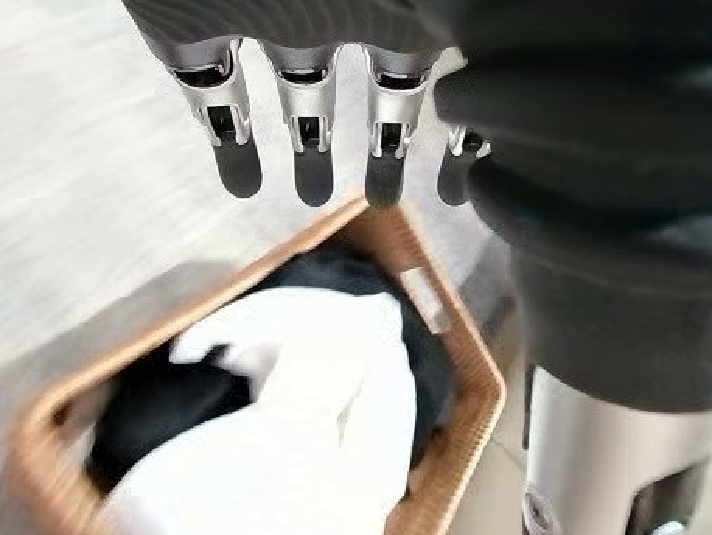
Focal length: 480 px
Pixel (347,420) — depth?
Around 34.0 cm.
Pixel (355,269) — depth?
Around 48.8 cm.
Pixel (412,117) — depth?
Around 14.8 cm.
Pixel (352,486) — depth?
Around 33.8 cm.
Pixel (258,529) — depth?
Around 28.3 cm.
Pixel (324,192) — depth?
Around 19.1 cm.
